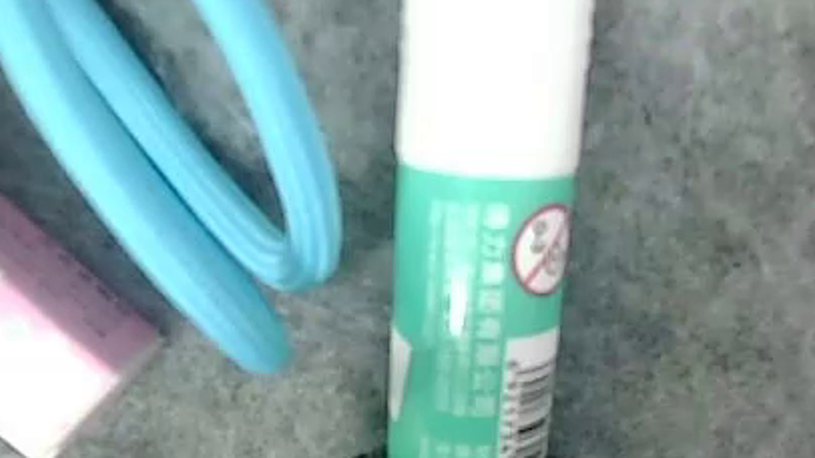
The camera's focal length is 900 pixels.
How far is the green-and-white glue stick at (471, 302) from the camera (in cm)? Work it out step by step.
Physical size ≈ 2.0 cm
Opposite edges: (393, 298), (562, 308)
Apparent size = sqrt((562 - 393)^2 + (308 - 298)^2) = 169 px
Distance = focal length * physical size / apparent size = 900 * 2.0 / 169 = 10.7 cm
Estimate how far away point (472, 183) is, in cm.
10.1
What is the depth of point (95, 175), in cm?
8.1
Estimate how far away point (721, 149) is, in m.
0.114
